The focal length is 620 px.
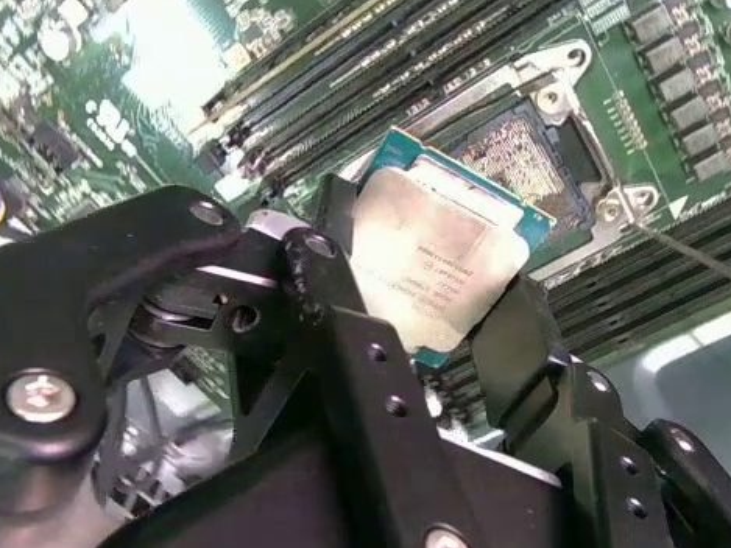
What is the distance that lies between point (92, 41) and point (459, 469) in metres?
0.18

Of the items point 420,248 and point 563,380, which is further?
point 420,248

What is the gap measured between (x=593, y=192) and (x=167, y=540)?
0.19 metres

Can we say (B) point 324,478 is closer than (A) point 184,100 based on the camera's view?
Yes

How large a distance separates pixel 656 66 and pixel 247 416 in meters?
0.16

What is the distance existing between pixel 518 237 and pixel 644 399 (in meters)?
0.12

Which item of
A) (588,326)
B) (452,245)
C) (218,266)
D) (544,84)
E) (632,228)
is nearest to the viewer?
(218,266)

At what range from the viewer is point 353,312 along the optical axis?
9.6 centimetres

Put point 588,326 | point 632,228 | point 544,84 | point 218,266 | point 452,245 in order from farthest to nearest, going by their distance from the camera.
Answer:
point 588,326 → point 632,228 → point 544,84 → point 452,245 → point 218,266

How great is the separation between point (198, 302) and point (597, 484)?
69 millimetres

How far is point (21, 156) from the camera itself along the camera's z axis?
0.21 m

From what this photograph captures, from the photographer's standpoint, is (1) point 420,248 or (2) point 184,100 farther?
(2) point 184,100

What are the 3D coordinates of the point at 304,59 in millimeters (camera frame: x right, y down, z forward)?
(-19, -66, 191)

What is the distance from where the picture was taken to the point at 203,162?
19.3 cm

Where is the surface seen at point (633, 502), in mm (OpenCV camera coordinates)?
(38, 33, 86)

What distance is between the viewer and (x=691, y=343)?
237 mm

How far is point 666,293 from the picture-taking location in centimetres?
22.7

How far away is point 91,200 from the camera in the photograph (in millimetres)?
221

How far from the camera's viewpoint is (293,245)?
112 millimetres

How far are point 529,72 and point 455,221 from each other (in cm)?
7.6

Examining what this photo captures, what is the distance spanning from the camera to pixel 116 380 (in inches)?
3.71

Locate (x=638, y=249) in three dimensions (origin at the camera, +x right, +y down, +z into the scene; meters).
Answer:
(0.098, -0.009, 0.219)

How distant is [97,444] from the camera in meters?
0.06
